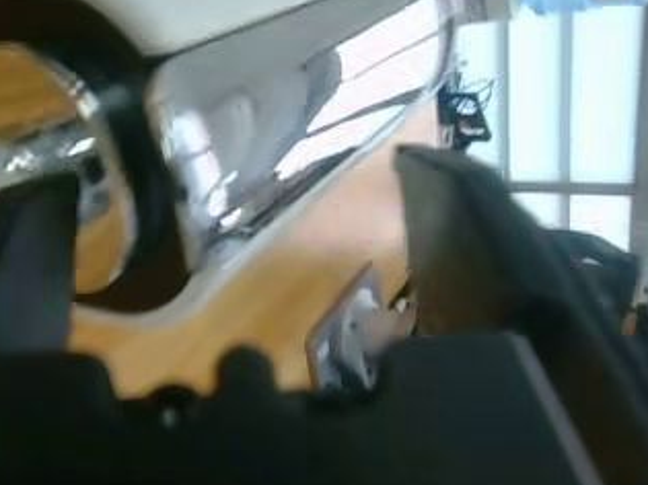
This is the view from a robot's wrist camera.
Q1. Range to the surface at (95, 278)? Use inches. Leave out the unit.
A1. 6.4

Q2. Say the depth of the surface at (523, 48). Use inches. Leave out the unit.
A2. 122.2

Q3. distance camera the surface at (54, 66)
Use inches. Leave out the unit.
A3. 5.3

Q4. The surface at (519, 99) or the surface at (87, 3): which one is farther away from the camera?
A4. surface at (519, 99)

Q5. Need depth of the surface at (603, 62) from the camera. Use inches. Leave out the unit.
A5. 119.1

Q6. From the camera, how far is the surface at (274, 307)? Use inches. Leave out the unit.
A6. 23.8

